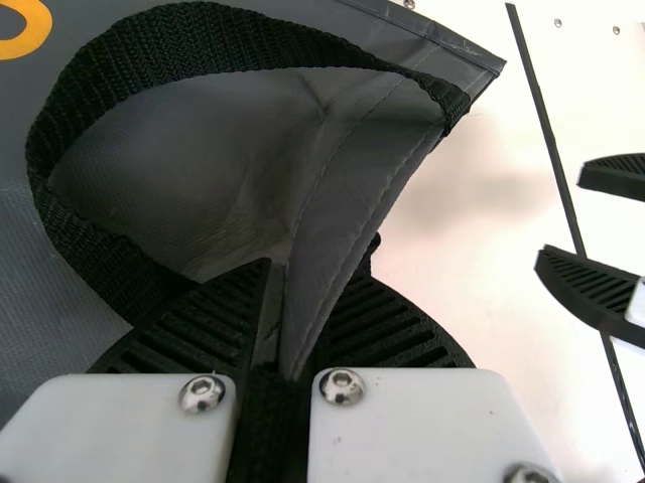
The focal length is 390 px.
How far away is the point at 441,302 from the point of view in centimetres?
37.9

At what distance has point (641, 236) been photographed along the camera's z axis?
0.52 metres

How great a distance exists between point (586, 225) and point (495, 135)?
0.17 m

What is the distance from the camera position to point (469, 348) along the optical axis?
38.1cm

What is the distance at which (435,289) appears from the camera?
37.9cm

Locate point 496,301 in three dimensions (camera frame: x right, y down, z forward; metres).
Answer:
(0.179, 0.068, 0.404)

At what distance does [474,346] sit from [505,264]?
9.8 centimetres

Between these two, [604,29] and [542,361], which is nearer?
[542,361]

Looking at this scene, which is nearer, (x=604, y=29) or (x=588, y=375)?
(x=588, y=375)

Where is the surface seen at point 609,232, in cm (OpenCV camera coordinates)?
(36.4, -0.3, 49.5)

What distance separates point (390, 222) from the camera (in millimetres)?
372

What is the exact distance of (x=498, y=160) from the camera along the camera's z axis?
1.459 ft

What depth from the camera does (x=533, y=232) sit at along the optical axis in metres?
0.44

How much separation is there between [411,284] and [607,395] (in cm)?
27.6

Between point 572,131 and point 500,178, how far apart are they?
161 millimetres

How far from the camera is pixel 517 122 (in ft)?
1.54

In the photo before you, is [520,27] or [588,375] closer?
[588,375]

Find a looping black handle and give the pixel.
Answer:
(87,225)
